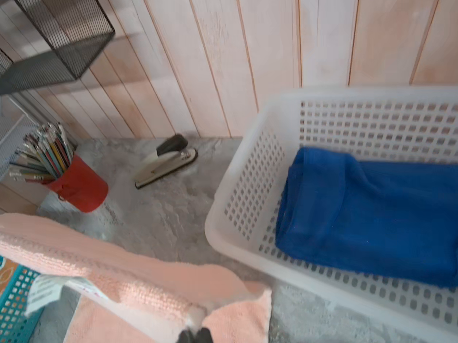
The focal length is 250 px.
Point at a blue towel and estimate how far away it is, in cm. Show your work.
Position in the image: (440, 224)
Edge pixels: (416, 279), (432, 164)
Size in pixels = √((432 - 416)² + (279 - 164)²) = 116 px
Physical size ≈ 14.5 cm
Distance from the camera = focal length · physical size / size in pixels = 250 · 14.5 / 116 = 31.2 cm
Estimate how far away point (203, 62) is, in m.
0.42
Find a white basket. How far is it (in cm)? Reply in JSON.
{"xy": [338, 127], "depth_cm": 37.1}
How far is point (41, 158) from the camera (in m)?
0.48
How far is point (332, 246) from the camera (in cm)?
32.9
